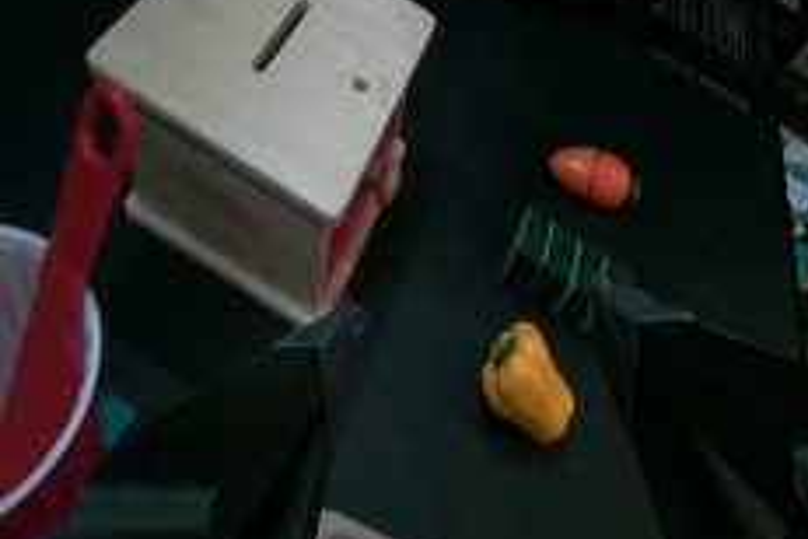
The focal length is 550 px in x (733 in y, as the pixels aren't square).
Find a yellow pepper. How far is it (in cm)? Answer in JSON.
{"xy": [522, 383], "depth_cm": 35.9}
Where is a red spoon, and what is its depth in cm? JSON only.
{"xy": [43, 397], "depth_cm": 23.5}
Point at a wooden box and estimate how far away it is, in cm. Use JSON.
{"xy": [267, 75], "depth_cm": 33.1}
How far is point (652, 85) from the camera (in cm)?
61.4
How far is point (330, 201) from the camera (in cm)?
30.7
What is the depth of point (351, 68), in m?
0.352
